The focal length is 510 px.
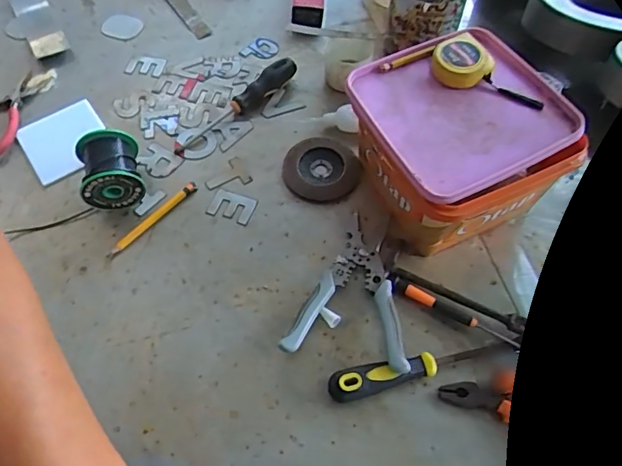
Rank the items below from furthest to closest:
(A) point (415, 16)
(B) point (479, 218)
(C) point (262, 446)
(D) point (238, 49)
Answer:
(D) point (238, 49) → (A) point (415, 16) → (B) point (479, 218) → (C) point (262, 446)

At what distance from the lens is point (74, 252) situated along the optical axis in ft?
1.91

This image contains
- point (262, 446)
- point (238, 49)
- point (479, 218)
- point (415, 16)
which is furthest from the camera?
point (238, 49)

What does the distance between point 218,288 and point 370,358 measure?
181mm

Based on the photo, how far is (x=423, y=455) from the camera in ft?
1.58

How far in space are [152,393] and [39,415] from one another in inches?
11.38

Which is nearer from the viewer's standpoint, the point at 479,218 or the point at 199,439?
the point at 199,439

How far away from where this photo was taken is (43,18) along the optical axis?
76.4 cm

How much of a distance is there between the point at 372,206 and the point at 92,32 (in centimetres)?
50.8

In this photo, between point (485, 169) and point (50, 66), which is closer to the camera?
point (485, 169)

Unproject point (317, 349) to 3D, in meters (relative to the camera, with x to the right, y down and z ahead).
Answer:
(0.006, 0.122, 0.535)

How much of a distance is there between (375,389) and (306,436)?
0.08 m

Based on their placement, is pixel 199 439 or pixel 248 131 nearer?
pixel 199 439

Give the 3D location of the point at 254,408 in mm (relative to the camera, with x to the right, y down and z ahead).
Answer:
(-55, 173, 502)

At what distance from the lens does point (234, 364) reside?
52.6cm

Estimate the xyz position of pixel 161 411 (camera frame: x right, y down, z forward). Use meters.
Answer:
(-0.147, 0.176, 0.499)

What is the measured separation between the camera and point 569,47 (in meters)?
0.75

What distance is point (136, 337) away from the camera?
0.54 meters

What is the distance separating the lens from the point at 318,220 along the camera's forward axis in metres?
0.61

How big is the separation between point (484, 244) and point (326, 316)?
0.21 m

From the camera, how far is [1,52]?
76.6cm

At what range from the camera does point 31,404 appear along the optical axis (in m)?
0.23

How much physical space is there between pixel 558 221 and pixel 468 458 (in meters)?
0.30
